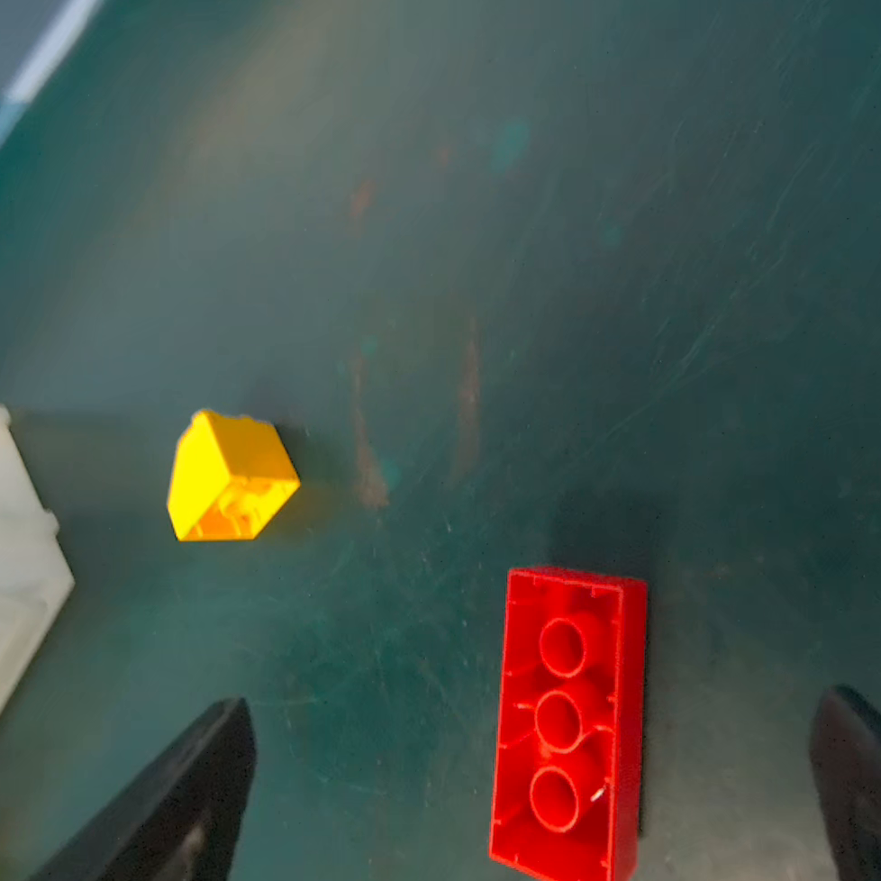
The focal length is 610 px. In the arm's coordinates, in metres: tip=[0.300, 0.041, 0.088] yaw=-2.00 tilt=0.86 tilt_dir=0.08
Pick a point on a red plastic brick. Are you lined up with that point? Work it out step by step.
Red plastic brick: pixel (568, 765)
Going straight down, the gripper lands at: (625, 668)
Gap right in the picture ≈ -0.014 m
Gap up in the picture ≈ -0.022 m
Picture right, in the arm's axes = (cos(yaw), sin(yaw)) = (cos(-2.00), sin(-2.00)) = (-0.416, -0.909)
Picture up, in the arm's axes = (-sin(yaw), cos(yaw)) = (0.909, -0.416)
Move = gap right × picture right + gap up × picture up = -0.014 × (-0.416, -0.909) + (-0.022) × (0.909, -0.416) = (-0.014, 0.022) m
Target = tip + move = (0.300, 0.041) + (-0.014, 0.022) = (0.286, 0.063) m
Distance to move = √((-0.014)² + 0.022²) = 0.026 m
Lined up (within 0.02 m)? 0.026 ≥ 0.02, so no
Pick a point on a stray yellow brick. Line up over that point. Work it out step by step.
Stray yellow brick: pixel (231, 479)
Going straight down, the gripper lands at: (625, 668)
Gap right in the picture ≈ -0.132 m
Gap up in the picture ≈ 0.048 m
Picture right, in the arm's axes = (cos(yaw), sin(yaw)) = (cos(-2.00), sin(-2.00)) = (-0.416, -0.909)
Picture up, in the arm's axes = (-sin(yaw), cos(yaw)) = (0.909, -0.416)
Move = gap right × picture right + gap up × picture up = -0.132 × (-0.416, -0.909) + 0.048 × (0.909, -0.416) = (0.099, 0.100) m
Target = tip + move = (0.300, 0.041) + (0.099, 0.100) = (0.399, 0.141) m
Distance to move = √(0.099² + 0.100²) = 0.141 m
Lined up before moving (within 0.02 m)? 0.141 ≥ 0.02, so no
